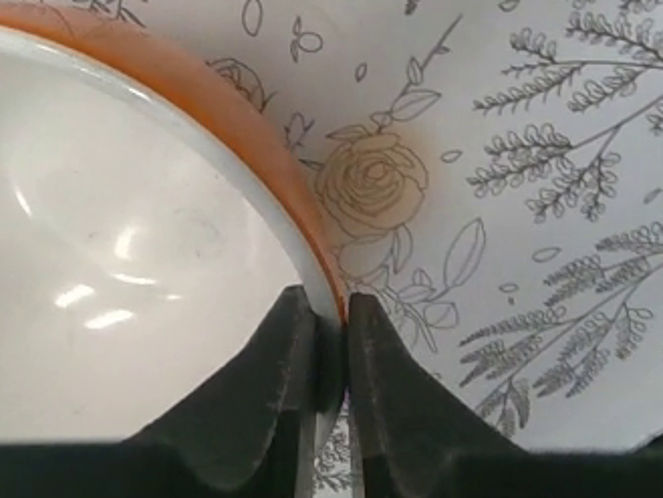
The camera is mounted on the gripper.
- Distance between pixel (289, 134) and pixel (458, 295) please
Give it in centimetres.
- approximately 6 cm
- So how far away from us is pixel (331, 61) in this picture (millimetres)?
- approximately 178 mm
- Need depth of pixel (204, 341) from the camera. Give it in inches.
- approximately 7 in
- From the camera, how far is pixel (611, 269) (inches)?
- approximately 8 in
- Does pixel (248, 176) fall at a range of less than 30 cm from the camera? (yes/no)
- yes
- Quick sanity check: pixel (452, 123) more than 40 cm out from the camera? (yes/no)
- no
